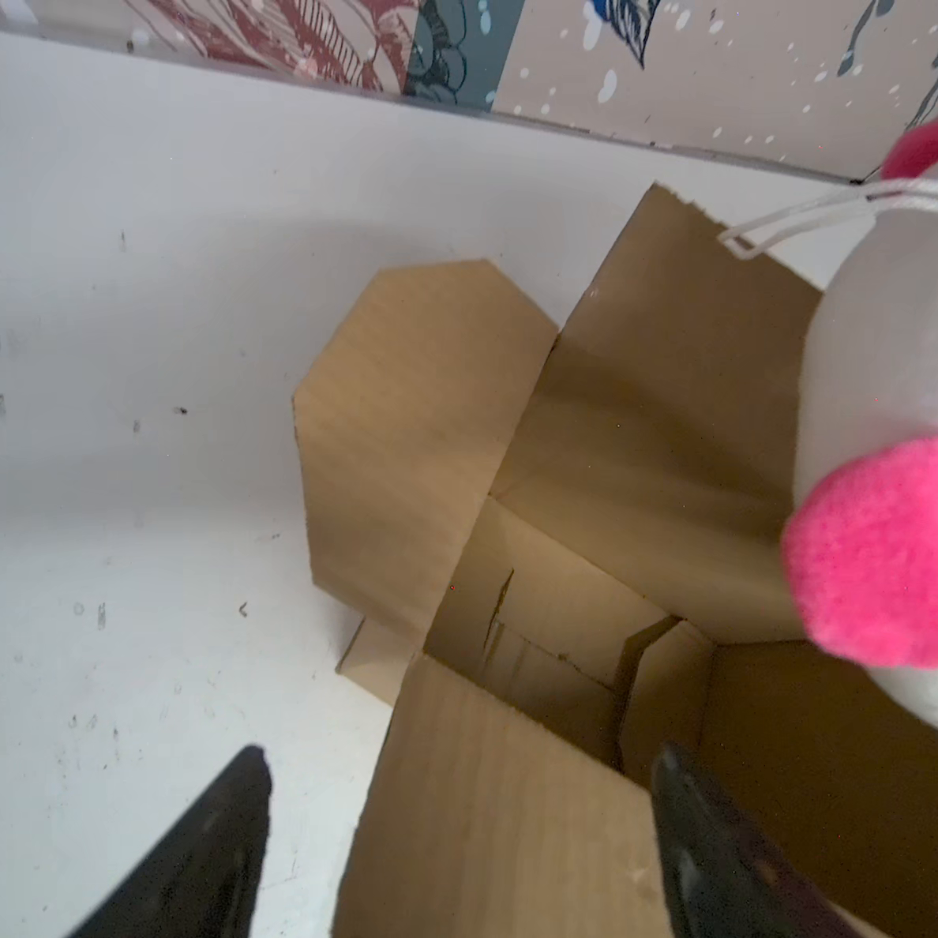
Hey, is the box at (548, 495) within 500 mm of your fingertips right now?
A. Yes
B. No
A.
